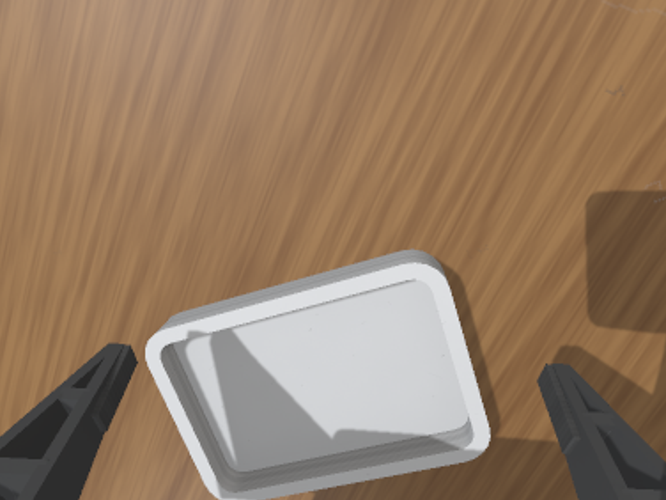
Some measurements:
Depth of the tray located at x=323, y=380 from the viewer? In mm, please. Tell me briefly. Close to 152 mm.
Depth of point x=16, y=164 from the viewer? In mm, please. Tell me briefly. Close to 143 mm.
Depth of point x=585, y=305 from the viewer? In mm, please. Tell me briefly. Close to 138 mm.
